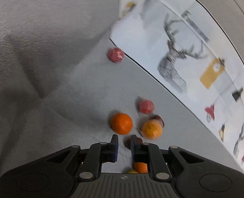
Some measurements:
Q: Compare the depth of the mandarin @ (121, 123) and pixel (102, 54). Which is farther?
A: Pixel (102, 54)
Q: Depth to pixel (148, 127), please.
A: 23.5 centimeters
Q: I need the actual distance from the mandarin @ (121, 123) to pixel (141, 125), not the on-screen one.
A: 6.4 centimeters
